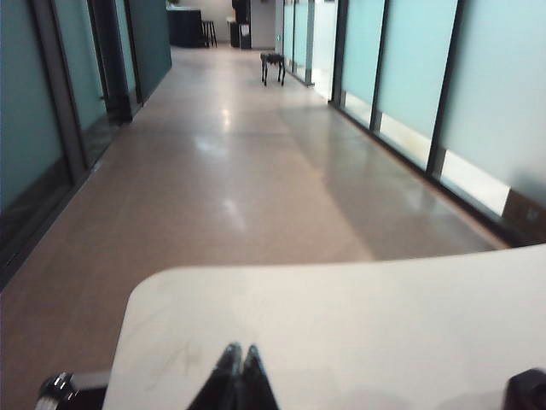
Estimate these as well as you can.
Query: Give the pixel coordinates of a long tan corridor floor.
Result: x=257, y=172
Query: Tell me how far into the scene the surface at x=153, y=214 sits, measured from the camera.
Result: Approximately 1.98 m
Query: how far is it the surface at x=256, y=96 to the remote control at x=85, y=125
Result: I can't find the remote control in this picture.
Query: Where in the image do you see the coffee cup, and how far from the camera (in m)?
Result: I can't find the coffee cup in this picture.
